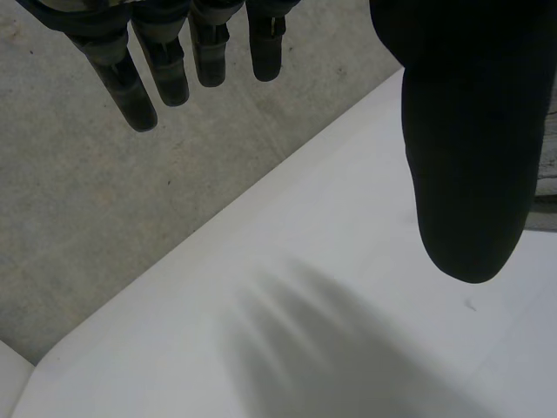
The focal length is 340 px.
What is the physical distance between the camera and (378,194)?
34.5cm

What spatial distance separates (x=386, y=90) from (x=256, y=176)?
0.314m

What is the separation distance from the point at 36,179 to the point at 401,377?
0.589 metres

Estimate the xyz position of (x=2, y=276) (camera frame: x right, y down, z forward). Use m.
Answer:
(-0.437, 0.102, 0.534)

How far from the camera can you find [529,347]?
0.148 metres

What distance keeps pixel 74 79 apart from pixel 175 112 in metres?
0.159

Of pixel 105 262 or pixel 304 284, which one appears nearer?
pixel 304 284

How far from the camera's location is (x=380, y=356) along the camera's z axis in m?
0.188

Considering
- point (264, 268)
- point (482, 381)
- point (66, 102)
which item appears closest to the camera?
point (482, 381)

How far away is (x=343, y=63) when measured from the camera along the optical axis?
0.719m

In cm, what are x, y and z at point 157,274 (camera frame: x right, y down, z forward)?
(-19.9, 10.3, 55.8)

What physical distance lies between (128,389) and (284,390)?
0.192 metres

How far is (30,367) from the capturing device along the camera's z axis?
0.538 m

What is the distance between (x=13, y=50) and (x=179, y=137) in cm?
26.2

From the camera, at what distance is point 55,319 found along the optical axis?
571mm

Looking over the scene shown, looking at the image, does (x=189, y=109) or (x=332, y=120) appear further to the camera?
(x=332, y=120)

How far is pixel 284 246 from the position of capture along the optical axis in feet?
1.226

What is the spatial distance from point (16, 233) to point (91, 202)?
0.118 meters

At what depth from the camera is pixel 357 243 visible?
0.294 metres

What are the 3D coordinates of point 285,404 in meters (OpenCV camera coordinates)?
(0.004, 0.114, 0.200)

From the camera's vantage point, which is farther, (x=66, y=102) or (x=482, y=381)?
(x=66, y=102)

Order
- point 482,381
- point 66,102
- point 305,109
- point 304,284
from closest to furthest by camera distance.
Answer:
point 482,381 → point 304,284 → point 66,102 → point 305,109

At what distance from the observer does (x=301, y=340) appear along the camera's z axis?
0.236 meters
